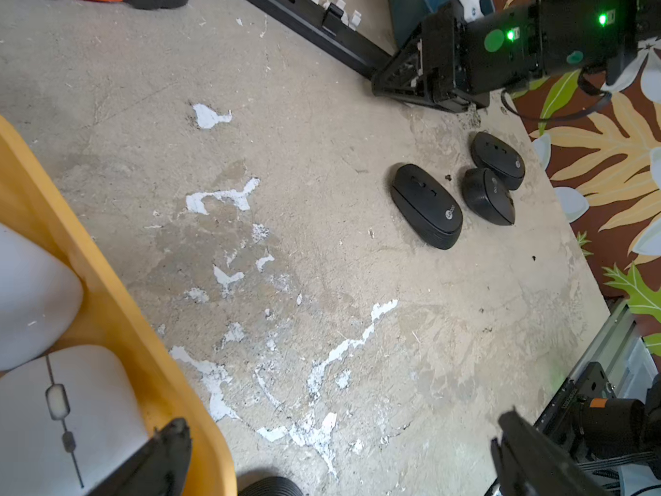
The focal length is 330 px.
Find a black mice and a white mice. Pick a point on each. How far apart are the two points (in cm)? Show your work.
Black mice: pixel (426, 203), depth ~ 33.7 cm
White mice: pixel (59, 415), depth ~ 15.0 cm
Difference across the image ~ 24.4 cm
Depth difference = 33.7 - 15.0 = 18.7 cm
Distance = sqrt(difference across the image**2 + depth difference**2) = sqrt(24.4**2 + 18.7**2) = 30.7 cm
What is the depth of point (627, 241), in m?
0.575
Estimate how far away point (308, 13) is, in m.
0.340
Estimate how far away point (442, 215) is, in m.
0.339
